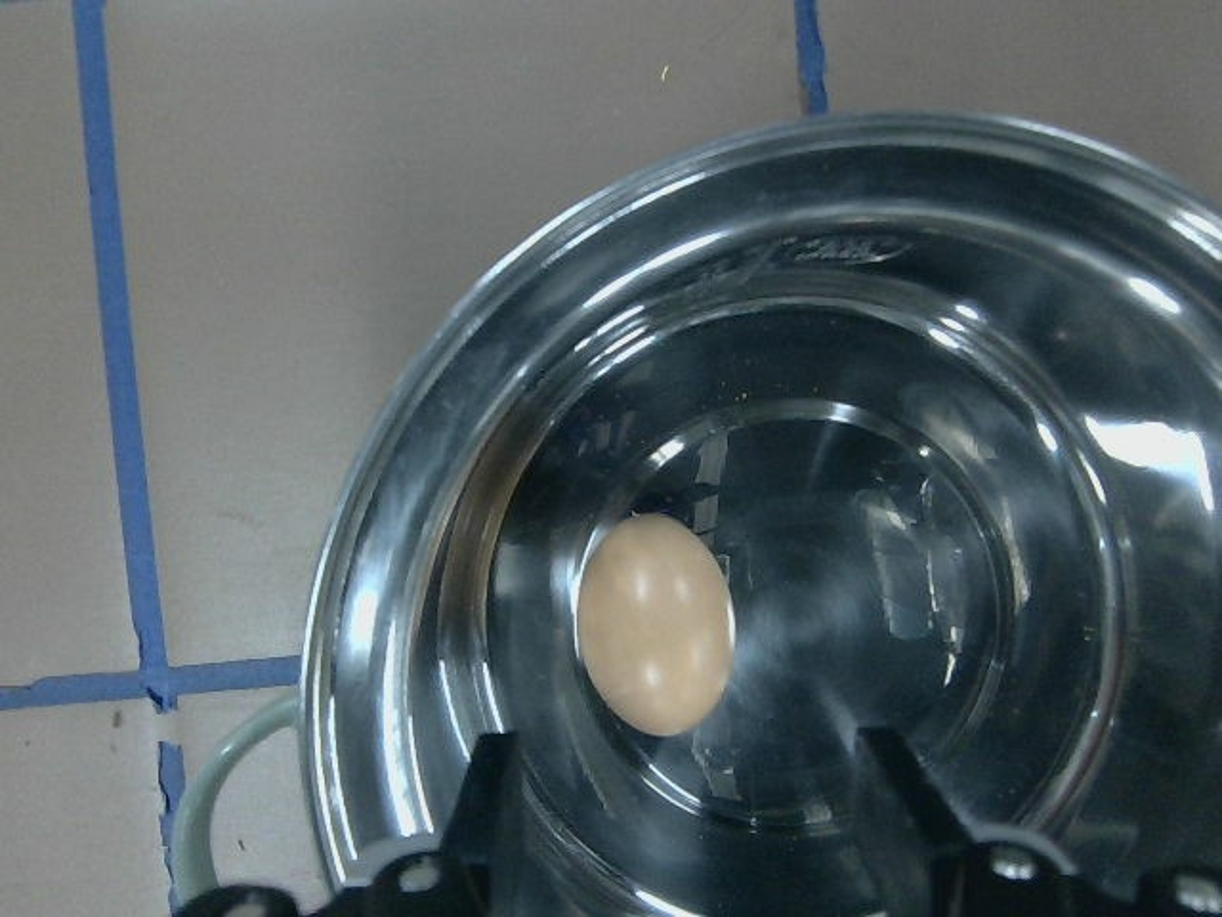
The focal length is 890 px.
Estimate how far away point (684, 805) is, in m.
0.271
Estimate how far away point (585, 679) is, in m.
0.266
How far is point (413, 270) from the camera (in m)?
0.305
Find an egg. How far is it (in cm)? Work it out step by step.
Location: (655, 612)
Edge pixels: (655, 514), (655, 734)
Size in pixels = 734 - 514 = 220 px
True size: about 6.3 cm
Distance = focal length * true size / size in pixels = 890 * 6.3 / 220 = 25.5 cm
